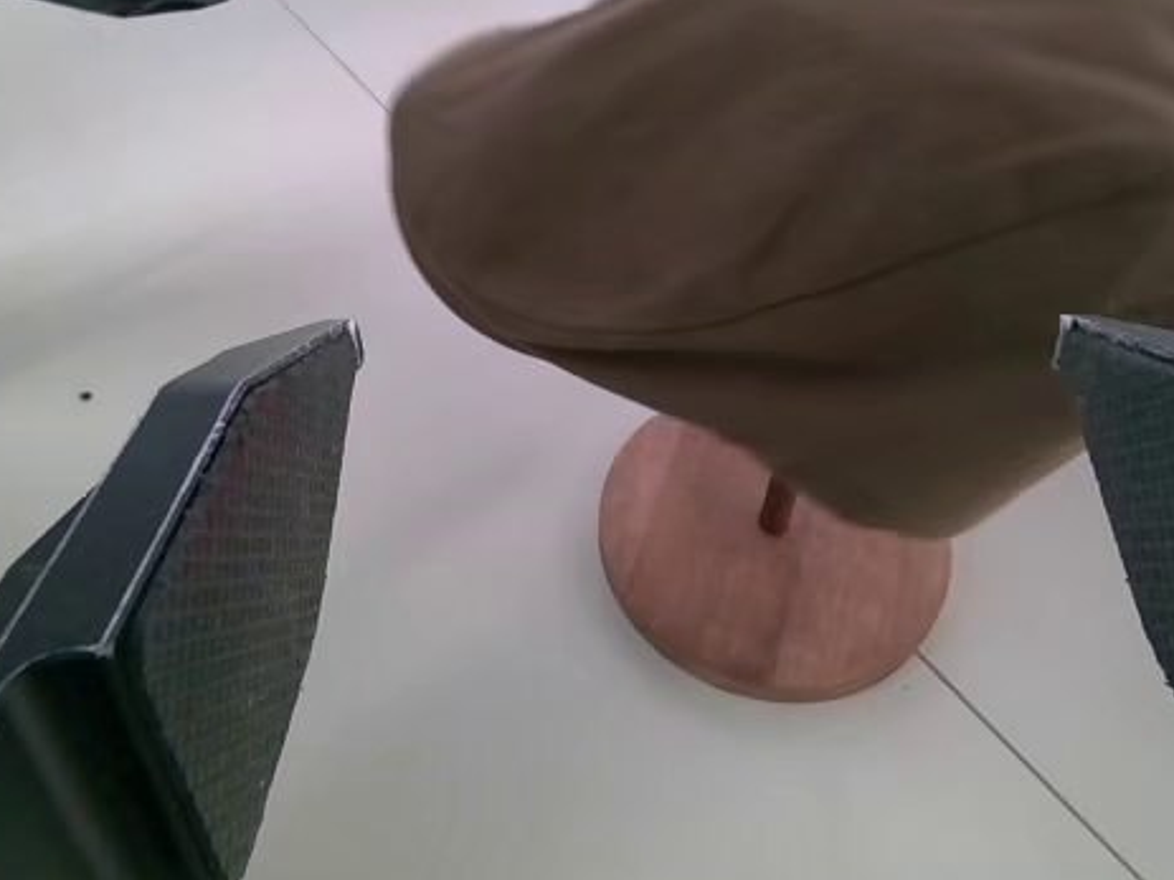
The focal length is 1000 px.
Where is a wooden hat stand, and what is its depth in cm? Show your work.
Position in the image: (779, 599)
Edge pixels: (601, 507), (913, 653)
Apparent span = √((913 − 601)² + (653 − 507)²) = 344 px
True span ≈ 13.0 cm
Depth = focal length × true span ÷ apparent span = 1000 × 13.0 ÷ 344 = 37.8 cm
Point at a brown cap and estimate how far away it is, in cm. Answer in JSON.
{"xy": [794, 194], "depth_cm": 20.3}
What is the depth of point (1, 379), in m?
0.460
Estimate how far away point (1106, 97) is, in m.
0.183
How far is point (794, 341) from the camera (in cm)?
20.9
